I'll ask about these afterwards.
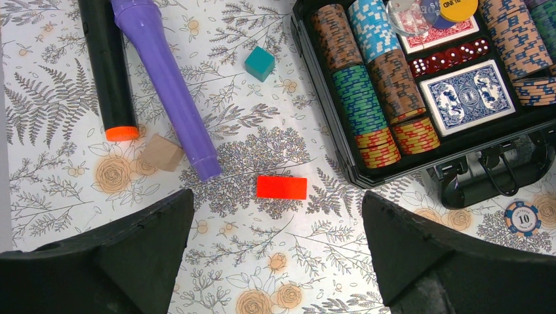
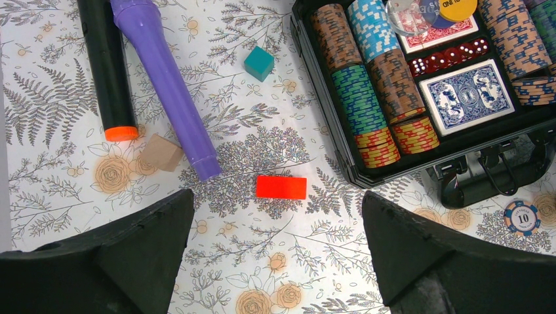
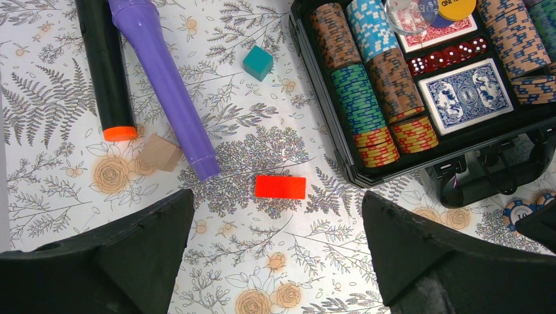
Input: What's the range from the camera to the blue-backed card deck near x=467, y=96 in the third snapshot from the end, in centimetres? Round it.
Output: about 31 centimeters
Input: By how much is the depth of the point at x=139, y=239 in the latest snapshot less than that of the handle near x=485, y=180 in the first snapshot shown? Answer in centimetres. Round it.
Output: 22 centimeters
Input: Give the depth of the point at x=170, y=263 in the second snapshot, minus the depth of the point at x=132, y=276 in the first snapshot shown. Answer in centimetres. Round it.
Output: 3 centimeters
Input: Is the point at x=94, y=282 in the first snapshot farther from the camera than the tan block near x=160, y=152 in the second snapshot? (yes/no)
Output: no
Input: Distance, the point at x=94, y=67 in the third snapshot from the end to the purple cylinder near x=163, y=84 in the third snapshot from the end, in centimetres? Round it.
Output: about 8 centimeters
